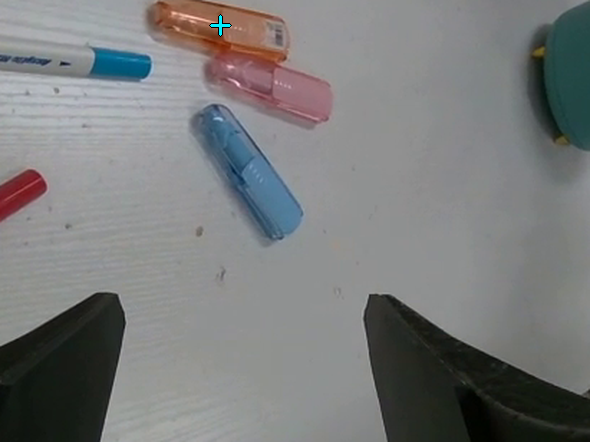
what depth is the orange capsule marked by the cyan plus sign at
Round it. About 12 inches
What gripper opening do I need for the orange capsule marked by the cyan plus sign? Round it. About 1 inch
